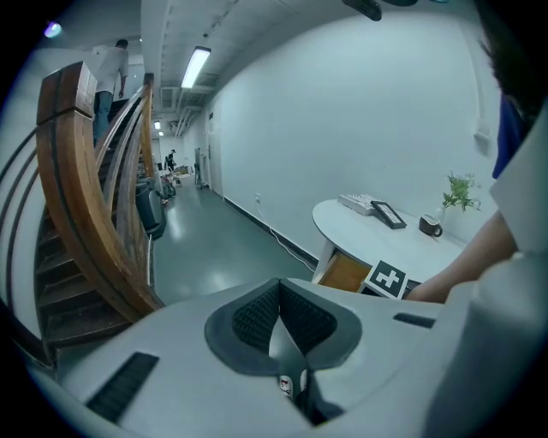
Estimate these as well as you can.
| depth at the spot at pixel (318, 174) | 0.92 m |
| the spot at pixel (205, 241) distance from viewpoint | 1.36 m |
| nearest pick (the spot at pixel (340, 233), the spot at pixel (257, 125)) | the spot at pixel (340, 233) |
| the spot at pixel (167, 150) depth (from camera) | 2.94 m |
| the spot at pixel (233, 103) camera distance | 1.46 m |
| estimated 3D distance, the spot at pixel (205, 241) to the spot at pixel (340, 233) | 1.44 m |
